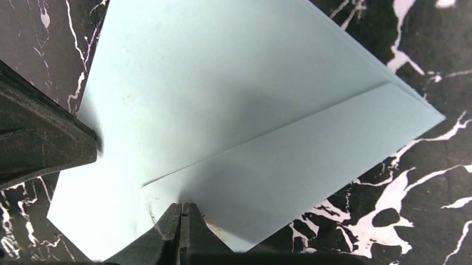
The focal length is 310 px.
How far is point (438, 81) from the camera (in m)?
0.08
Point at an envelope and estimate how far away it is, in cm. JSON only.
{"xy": [216, 72], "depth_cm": 11.1}
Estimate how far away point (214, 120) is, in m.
0.12
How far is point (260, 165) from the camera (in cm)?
12.1
